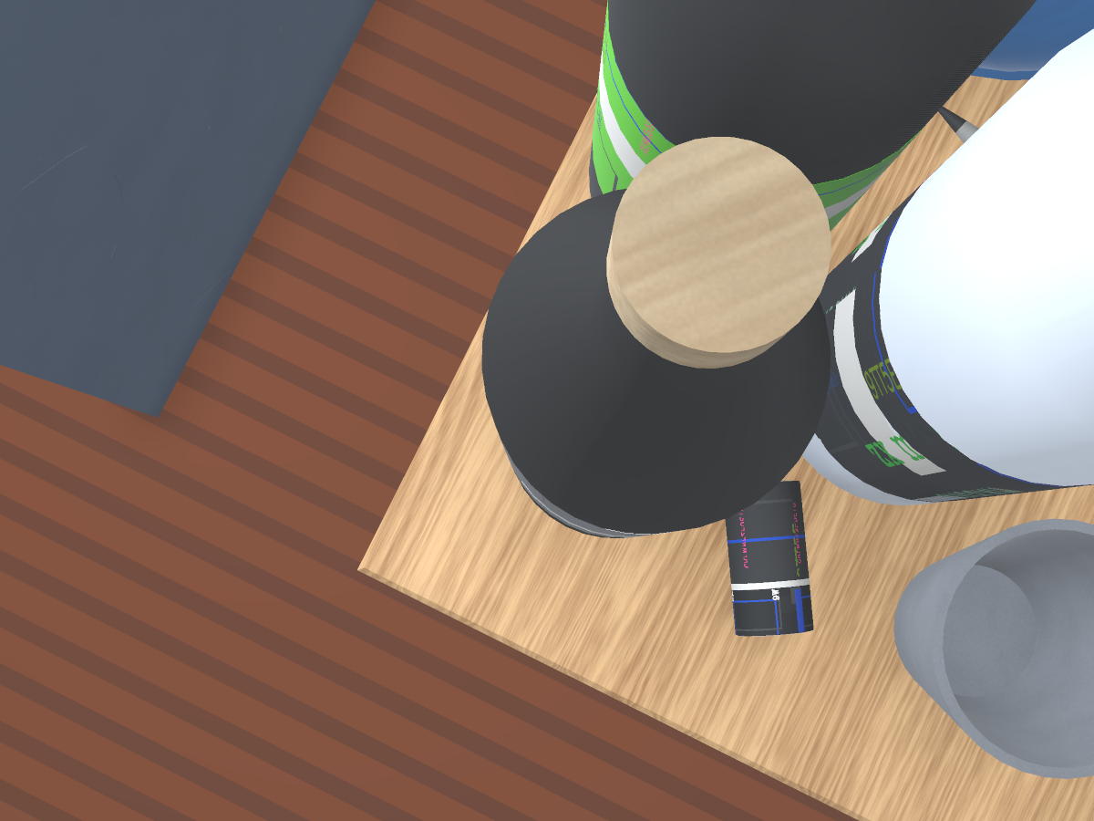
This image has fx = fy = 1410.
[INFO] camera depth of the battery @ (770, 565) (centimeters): 46.2
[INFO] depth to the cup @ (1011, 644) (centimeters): 48.2
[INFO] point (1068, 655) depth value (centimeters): 45.8
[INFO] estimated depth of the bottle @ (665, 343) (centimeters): 19.7
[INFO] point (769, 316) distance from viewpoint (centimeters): 19.2
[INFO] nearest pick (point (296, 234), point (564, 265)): point (564, 265)
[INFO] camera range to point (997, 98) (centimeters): 50.4
